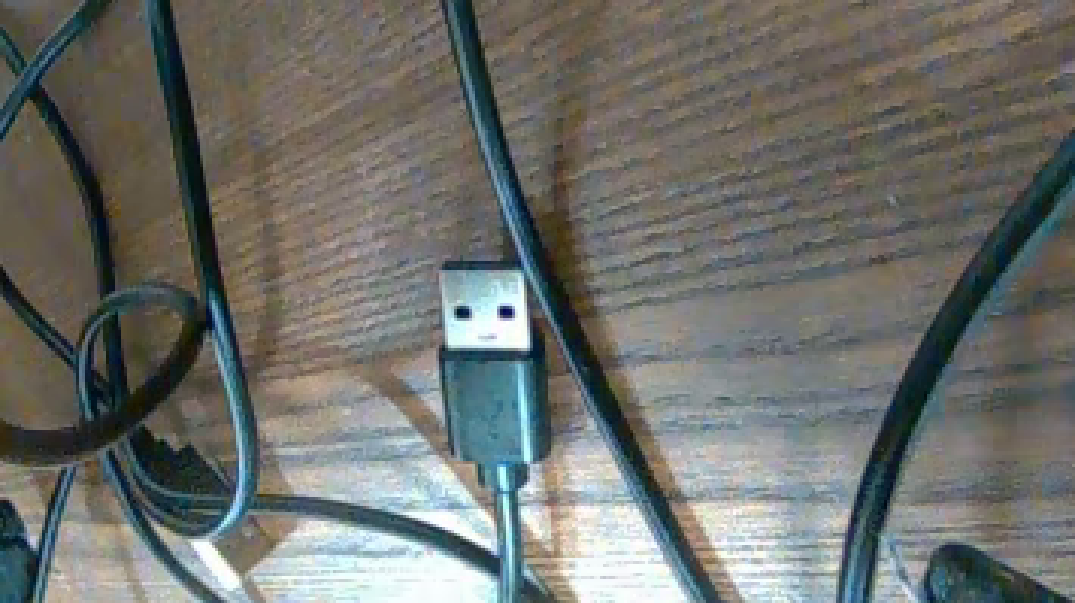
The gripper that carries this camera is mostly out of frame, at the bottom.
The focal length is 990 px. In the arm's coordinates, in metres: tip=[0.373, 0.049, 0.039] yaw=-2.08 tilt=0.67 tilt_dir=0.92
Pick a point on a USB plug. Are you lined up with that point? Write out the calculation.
USB plug: at (492, 368)
Spot straight below the gripper: (677, 393)
Error right in the image: about -0.025 m
Error up in the image: about -0.002 m
Image right, in the arm's axes = (cos(yaw), sin(yaw)) = (cos(-2.08), sin(-2.08)) = (-0.487, -0.873)
Image up, in the arm's axes = (-sin(yaw), cos(yaw)) = (0.873, -0.487)
Move = error right * image right + error up * image up = -0.025 * (-0.487, -0.873) + (-0.002) * (0.873, -0.487) = (0.010, 0.023) m
Target = tip + move = (0.373, 0.049) + (0.010, 0.023) = (0.383, 0.072) m
Distance to move = sqrt(0.010^2 + 0.023^2) = 0.025 m
Lined up (within 0.02 m)? 0.025 >= 0.02, so no
